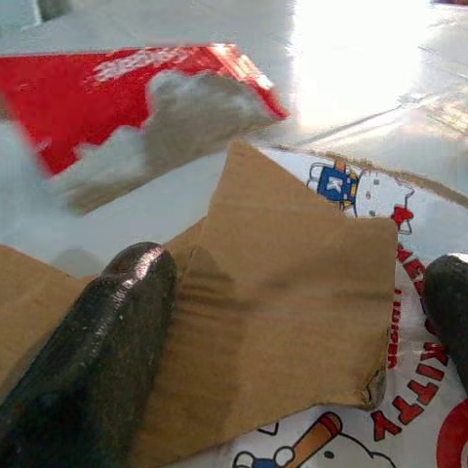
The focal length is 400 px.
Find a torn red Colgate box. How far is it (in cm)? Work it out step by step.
Location: (112, 119)
Endpoints: (26, 135), (278, 120)
Span in pixels = √((278 - 26)² + (135 - 120)²) = 252 px
Actual span ≈ 10.7 cm
Depth = focal length × actual span / span in pixels = 400 × 10.7 / 252 = 17.0 cm
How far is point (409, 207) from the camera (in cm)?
12.7
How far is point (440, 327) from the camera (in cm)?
9.3
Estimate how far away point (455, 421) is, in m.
0.084
